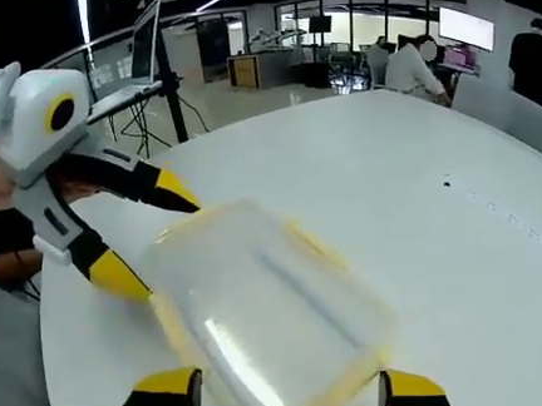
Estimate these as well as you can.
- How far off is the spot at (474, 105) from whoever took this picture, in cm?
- 68.3 cm.
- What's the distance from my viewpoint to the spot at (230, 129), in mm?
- 615 mm.
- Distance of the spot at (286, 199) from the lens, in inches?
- 13.6 in.
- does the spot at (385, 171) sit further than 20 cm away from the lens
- Yes.
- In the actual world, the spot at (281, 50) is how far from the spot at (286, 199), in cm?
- 472.9 cm.
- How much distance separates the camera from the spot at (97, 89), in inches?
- 167.0 in.
